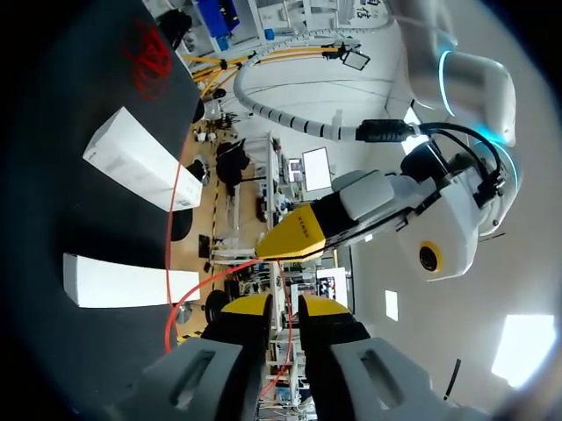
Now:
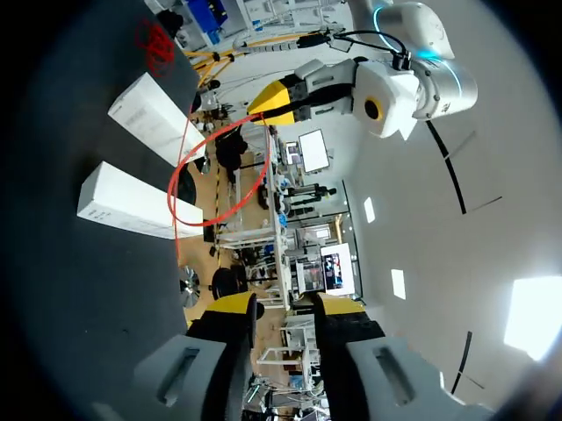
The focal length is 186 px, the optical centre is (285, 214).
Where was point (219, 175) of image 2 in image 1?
[219, 189]
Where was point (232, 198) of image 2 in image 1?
[230, 212]
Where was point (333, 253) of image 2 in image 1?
[328, 276]
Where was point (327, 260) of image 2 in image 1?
[323, 283]
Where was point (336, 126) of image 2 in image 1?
[342, 146]
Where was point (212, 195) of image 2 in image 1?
[209, 208]
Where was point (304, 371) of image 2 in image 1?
[291, 385]
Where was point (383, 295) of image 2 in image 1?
[375, 314]
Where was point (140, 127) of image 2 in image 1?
[123, 174]
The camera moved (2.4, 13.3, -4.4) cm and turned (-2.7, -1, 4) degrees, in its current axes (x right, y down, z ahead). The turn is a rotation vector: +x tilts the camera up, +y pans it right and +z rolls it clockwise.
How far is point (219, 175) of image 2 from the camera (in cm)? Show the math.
In image 1: (219, 189)
Lens distortion: small
Without the rotation = (219, 189) rotated by (2.7, 1, -4) degrees = (220, 185)
Shift in y = 185 − 175 = 10 px
Pixels from centre = 185 − 214 = -29 px
Depth = (focal length × move down − pixels from centre × move ahead) ÷ shift = (186 × 13.3 − (-29) × (-4.4)) ÷ 10 = (2473.8 − 127.6) ÷ 10 = 2346.2 ÷ 10 = 234.6 cm
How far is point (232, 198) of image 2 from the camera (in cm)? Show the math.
In image 1: (230, 212)
Lens distortion: small
Without the rotation = (230, 212) rotated by (2.7, 1, -4) degrees = (233, 207)
Shift in y = 207 − 198 = 9 px, too small to triangulate
Depth by eye ≈ 263.8 cm
